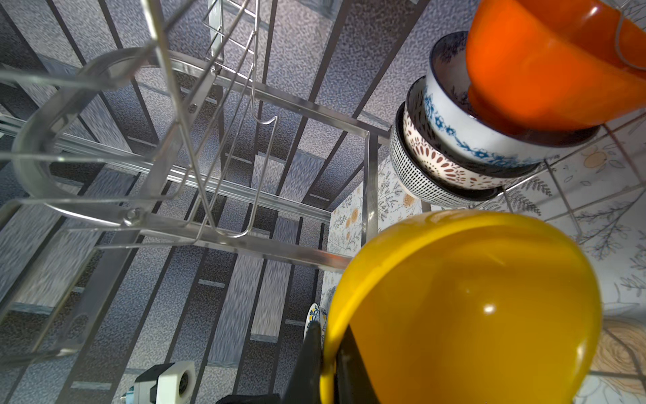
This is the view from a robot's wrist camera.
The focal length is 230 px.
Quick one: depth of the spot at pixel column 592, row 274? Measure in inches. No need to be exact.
3 inches
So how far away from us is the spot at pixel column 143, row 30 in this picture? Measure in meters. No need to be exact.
0.37 meters
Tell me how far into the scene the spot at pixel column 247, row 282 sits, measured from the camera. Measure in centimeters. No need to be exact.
68 centimeters
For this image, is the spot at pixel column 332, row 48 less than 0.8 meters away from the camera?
yes
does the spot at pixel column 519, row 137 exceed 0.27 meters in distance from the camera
no
